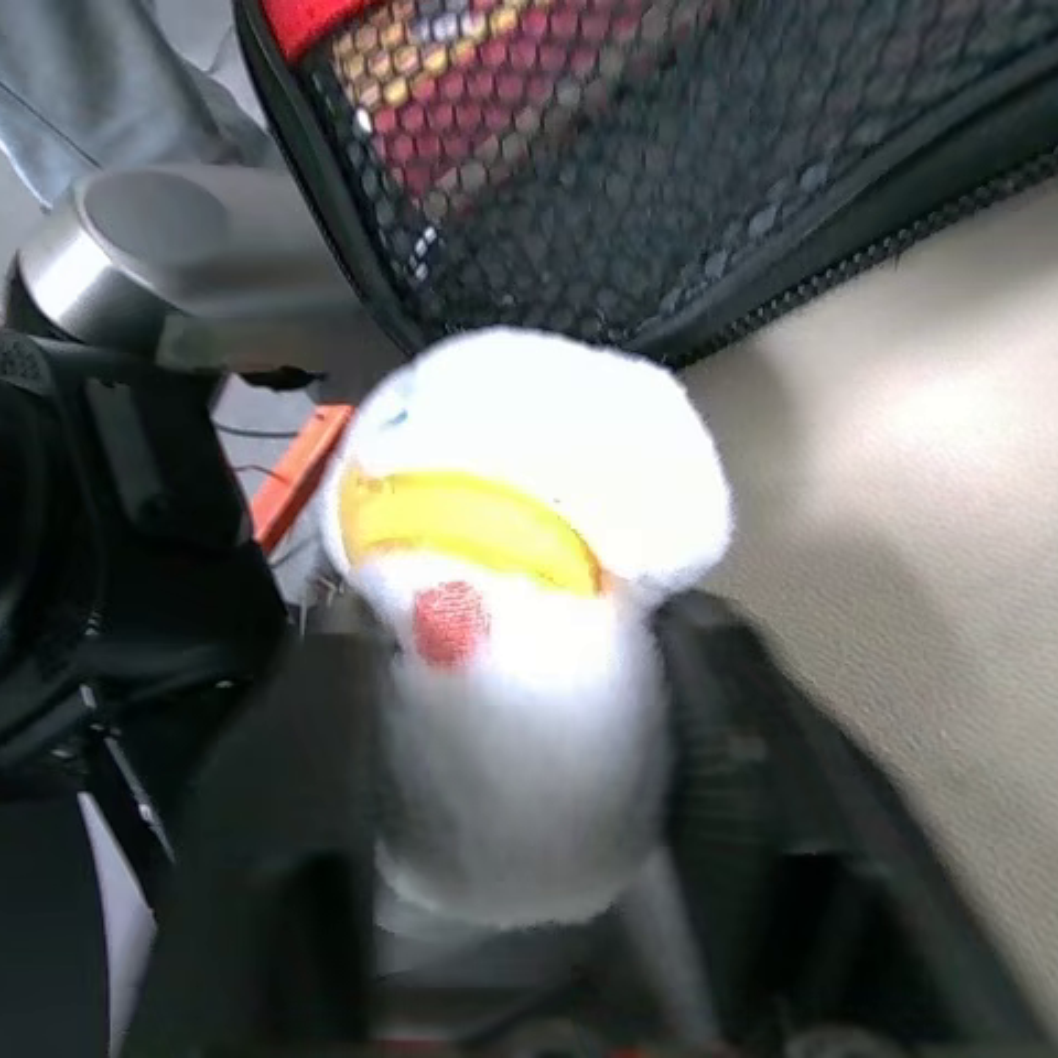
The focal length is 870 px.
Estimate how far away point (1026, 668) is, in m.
0.10
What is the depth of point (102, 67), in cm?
60.2
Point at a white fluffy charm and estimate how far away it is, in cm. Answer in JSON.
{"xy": [525, 490], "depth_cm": 8.8}
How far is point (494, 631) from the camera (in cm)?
8.3
